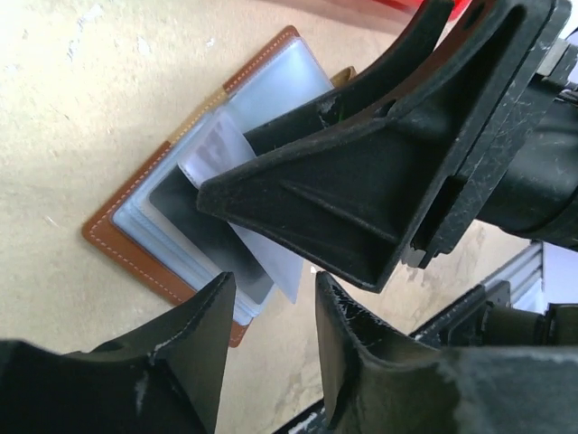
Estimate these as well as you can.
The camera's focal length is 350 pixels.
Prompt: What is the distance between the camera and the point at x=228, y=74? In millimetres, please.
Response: 193 millimetres

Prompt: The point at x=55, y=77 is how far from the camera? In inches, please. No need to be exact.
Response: 6 inches

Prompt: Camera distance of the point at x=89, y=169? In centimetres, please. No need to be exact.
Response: 15 centimetres

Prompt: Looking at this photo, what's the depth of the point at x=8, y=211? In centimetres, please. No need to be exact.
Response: 13 centimetres

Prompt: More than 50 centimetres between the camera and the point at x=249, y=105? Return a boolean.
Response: false

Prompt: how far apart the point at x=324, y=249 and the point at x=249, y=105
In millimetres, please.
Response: 107 millimetres

